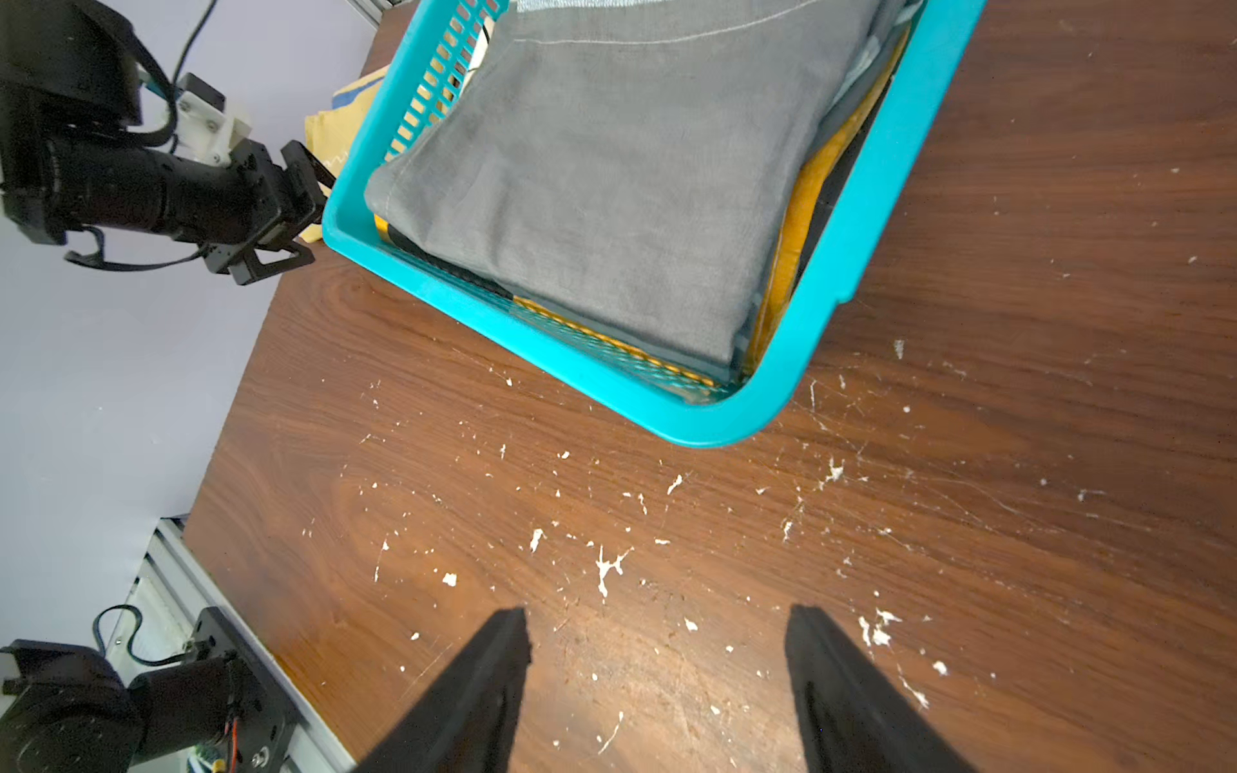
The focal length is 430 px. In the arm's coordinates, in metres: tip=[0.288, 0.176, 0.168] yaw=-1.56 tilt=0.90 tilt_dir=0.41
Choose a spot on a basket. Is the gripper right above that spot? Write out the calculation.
Basket: at (698, 414)
Where the gripper would land: (759, 588)
Offset right in the picture ≈ 0.005 m, after correcting for the viewing angle (in raw pixels, the point is left of the landing spot)
Offset up in the picture ≈ 0.058 m
Picture right, in the arm's axes = (cos(yaw), sin(yaw)) = (cos(-1.56), sin(-1.56)) = (0.011, -1.000)
Picture up, in the arm's axes = (-sin(yaw), cos(yaw)) = (1.000, 0.011)
Move = offset right × picture right + offset up × picture up = 0.005 × (0.011, -1.000) + 0.058 × (1.000, 0.011) = (0.058, -0.004) m
Target = tip + move = (0.288, 0.176) + (0.058, -0.004) = (0.346, 0.172) m
Length of the move = √(0.058² + (-0.004)²) = 0.058 m
Lined up (within 0.02 m)? 0.058 ≥ 0.02, so no
